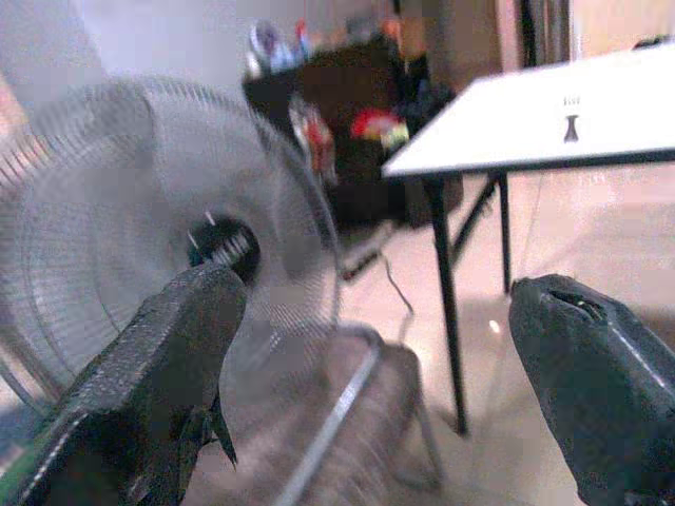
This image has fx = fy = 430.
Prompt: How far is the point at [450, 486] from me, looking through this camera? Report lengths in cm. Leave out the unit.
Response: 80.8

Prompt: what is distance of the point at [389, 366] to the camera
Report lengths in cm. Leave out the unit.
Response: 56.7

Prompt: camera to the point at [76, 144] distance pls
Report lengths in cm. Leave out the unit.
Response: 39.2

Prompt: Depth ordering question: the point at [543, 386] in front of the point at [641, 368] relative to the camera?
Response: No.

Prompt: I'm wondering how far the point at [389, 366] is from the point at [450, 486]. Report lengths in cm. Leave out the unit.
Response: 40.6

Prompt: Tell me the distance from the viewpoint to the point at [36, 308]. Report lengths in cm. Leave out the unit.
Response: 37.2

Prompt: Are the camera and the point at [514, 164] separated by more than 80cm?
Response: No.

